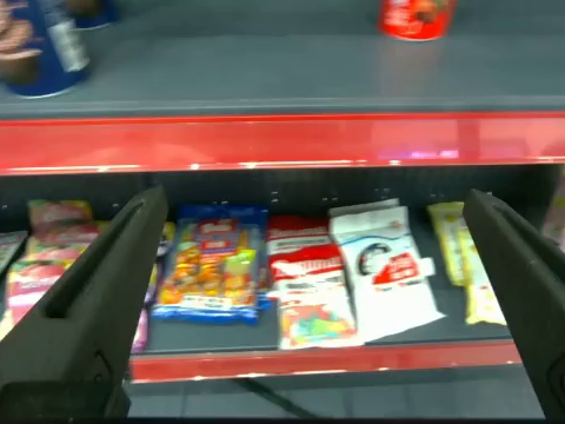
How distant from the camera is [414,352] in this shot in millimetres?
596

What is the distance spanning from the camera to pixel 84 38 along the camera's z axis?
0.388 m

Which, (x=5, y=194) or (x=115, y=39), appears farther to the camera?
(x=5, y=194)

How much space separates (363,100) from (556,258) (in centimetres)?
22.6

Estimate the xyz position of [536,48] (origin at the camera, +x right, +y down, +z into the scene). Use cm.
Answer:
(24.5, -15.7, 36.9)

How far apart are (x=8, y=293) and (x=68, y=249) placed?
0.108 metres

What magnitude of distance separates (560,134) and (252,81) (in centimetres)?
24.5

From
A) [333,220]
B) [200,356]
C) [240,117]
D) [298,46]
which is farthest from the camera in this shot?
[333,220]

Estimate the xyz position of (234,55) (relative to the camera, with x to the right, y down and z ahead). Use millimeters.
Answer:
(-43, -143, 357)

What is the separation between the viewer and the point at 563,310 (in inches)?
3.11

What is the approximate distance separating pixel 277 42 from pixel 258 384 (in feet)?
2.532

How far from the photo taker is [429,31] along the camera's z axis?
37.5 centimetres

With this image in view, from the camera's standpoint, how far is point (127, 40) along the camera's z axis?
384mm

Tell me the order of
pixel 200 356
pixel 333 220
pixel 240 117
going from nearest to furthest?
1. pixel 240 117
2. pixel 200 356
3. pixel 333 220

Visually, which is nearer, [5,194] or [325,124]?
[325,124]

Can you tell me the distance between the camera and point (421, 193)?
0.763 metres

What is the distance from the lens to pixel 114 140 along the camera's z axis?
0.954 ft

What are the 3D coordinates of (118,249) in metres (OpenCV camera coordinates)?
(-0.041, 0.009, 0.098)

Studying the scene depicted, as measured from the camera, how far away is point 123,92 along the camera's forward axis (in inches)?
12.18

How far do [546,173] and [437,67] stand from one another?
55.2 cm

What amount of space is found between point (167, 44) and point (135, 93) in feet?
0.321

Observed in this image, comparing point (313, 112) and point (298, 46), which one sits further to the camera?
point (298, 46)

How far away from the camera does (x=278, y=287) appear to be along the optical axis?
2.035 ft
